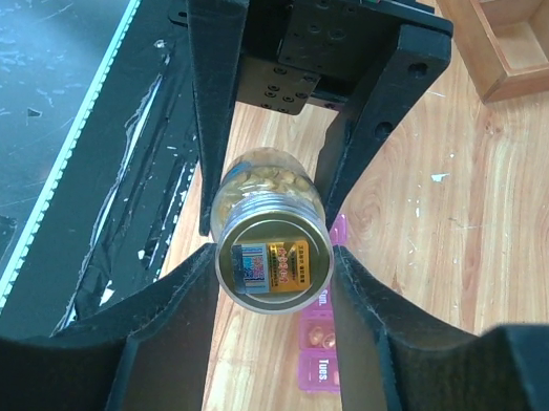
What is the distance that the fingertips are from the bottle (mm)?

10 millimetres

